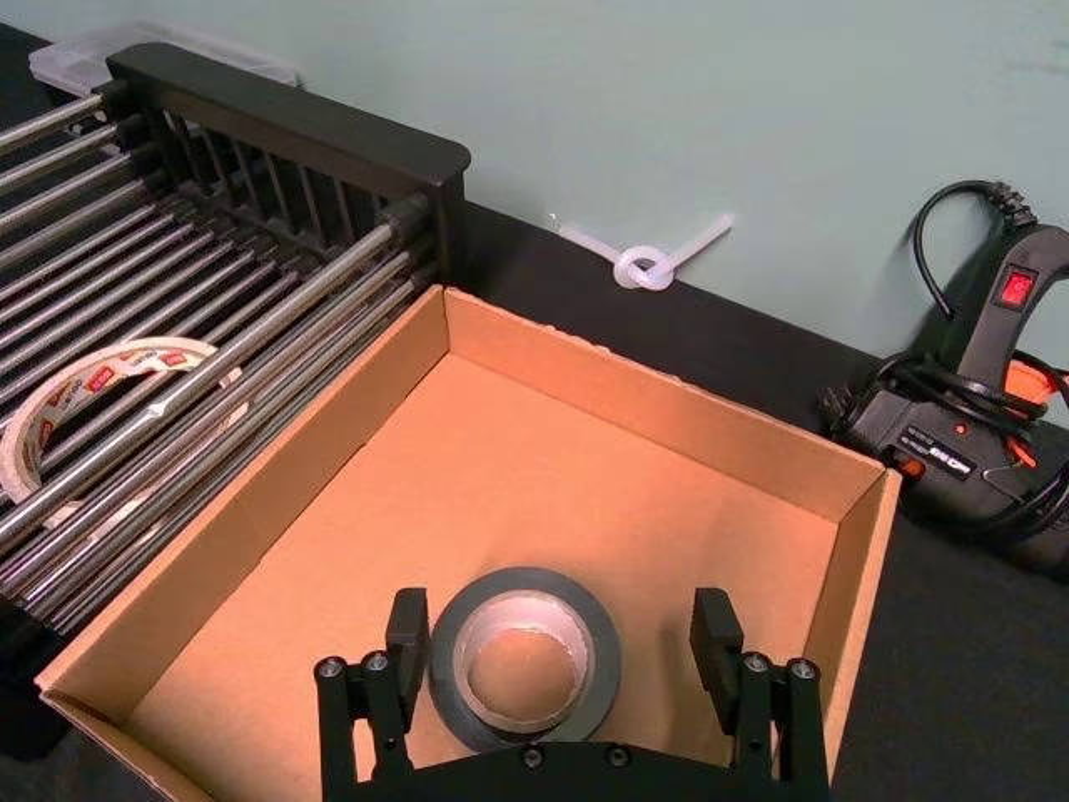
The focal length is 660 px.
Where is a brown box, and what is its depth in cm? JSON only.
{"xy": [488, 441], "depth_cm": 28.7}
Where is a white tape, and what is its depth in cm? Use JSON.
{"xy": [102, 368], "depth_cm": 29.0}
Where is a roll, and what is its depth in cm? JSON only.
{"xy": [528, 600], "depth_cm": 22.4}
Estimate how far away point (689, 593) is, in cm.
24.3
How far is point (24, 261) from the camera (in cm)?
34.5
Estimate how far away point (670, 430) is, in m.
0.275
